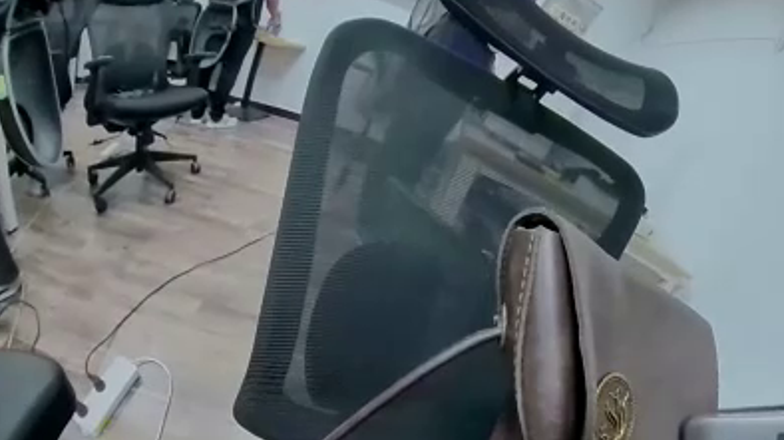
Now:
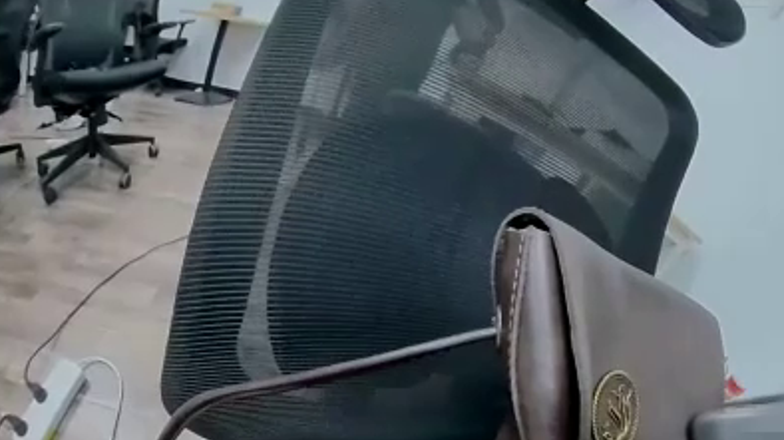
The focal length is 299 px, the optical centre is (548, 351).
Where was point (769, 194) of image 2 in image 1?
[760, 229]
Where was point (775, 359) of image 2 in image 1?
[752, 391]
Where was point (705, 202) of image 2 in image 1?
[701, 234]
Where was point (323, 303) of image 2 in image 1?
[340, 358]
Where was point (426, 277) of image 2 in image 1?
[404, 342]
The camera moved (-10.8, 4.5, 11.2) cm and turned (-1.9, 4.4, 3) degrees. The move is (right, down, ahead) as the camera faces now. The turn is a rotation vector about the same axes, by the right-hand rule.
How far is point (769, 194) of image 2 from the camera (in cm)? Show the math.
In image 1: (760, 229)
Lens distortion: too large to triangulate
Estimated depth ≈ 88.2 cm
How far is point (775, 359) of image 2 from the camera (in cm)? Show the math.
In image 1: (752, 391)
Lens distortion: too large to triangulate
Estimated depth ≈ 82.9 cm
